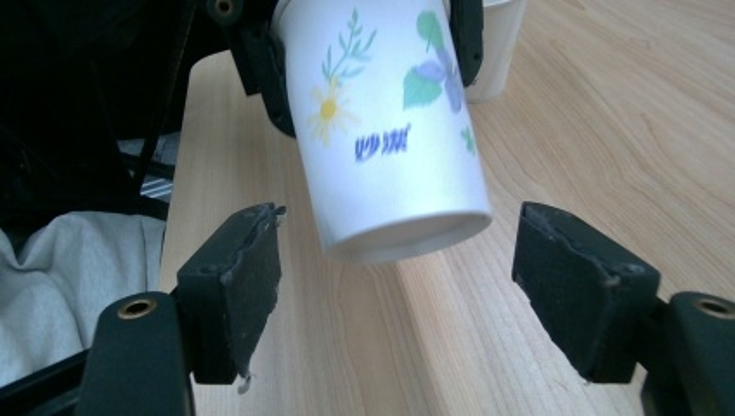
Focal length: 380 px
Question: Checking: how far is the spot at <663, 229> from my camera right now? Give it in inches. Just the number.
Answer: 8.2

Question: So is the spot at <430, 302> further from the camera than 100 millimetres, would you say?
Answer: Yep.

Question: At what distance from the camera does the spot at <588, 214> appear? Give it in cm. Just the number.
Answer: 22.2

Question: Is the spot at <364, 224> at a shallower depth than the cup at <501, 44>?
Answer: Yep.

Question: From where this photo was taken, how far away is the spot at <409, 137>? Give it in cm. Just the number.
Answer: 10.0

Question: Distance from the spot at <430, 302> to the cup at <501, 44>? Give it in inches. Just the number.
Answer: 7.4

